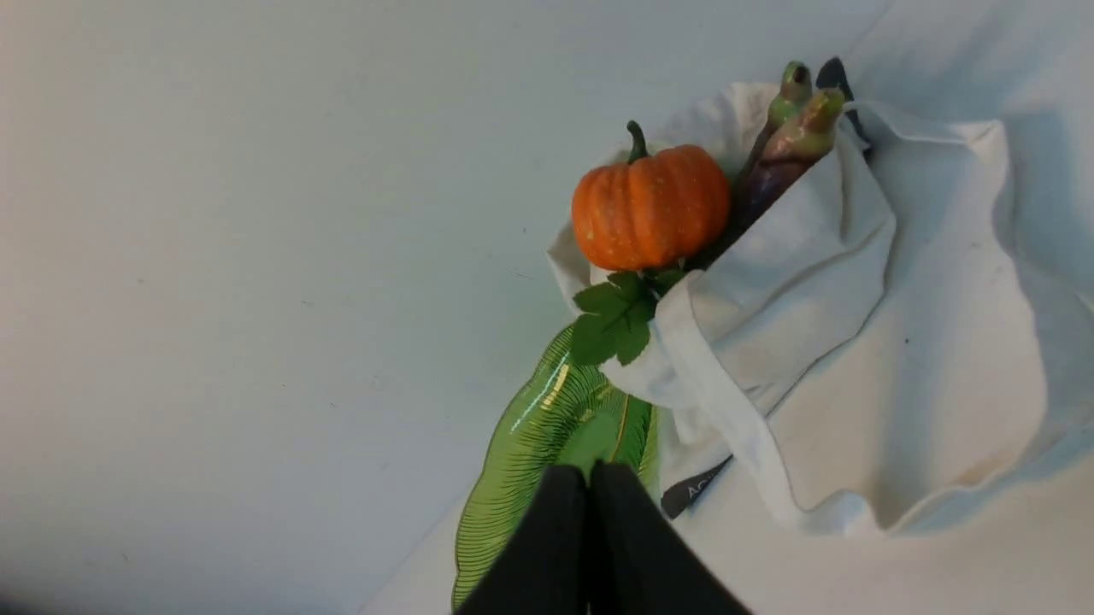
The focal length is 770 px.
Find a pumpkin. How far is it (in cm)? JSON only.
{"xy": [651, 199], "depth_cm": 42.4}
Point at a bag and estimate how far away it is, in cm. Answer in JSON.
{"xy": [757, 314], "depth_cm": 41.5}
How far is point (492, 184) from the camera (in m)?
0.582
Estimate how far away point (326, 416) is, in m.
0.716
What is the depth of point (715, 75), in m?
0.543
